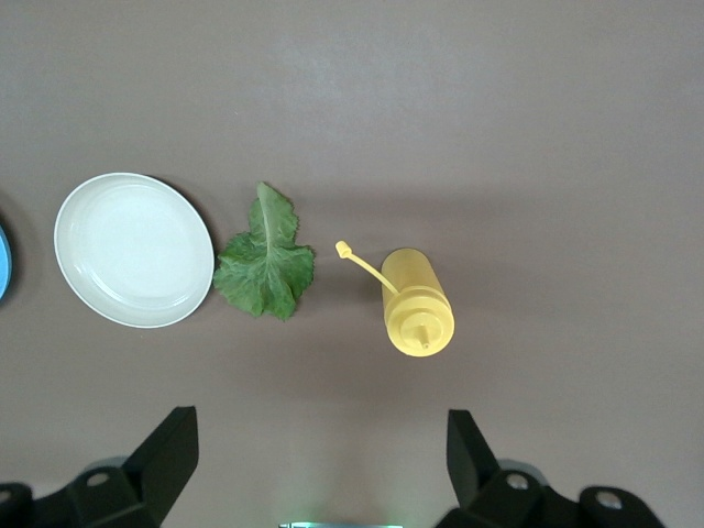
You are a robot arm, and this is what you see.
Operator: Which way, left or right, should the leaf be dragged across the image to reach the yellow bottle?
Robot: right
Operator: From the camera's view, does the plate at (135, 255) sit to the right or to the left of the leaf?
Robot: left
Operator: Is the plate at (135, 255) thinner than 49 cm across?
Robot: yes
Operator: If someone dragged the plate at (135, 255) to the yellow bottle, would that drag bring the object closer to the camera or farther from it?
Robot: closer
